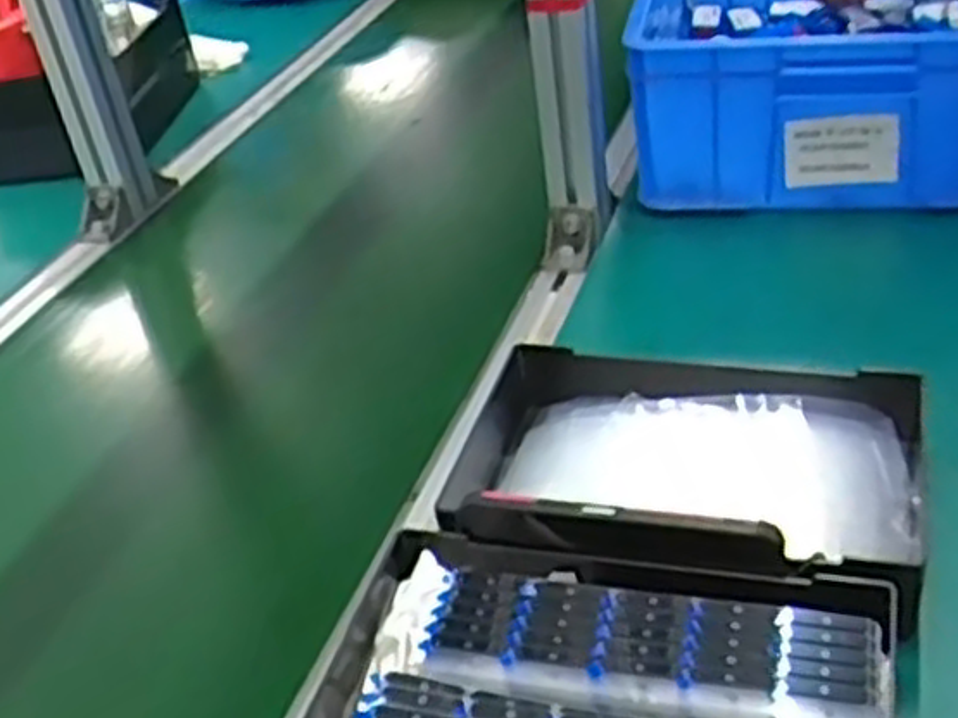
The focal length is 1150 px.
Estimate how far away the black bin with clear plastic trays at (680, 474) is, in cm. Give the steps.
Endpoints: (468, 433), (923, 536)
Actual span: about 26.3 cm
Span in the image = sqrt((923 - 468)^2 + (536 - 433)^2) = 467 px
Depth = focal length * actual span / span in the image = 1150 * 26.3 / 467 = 64.8 cm
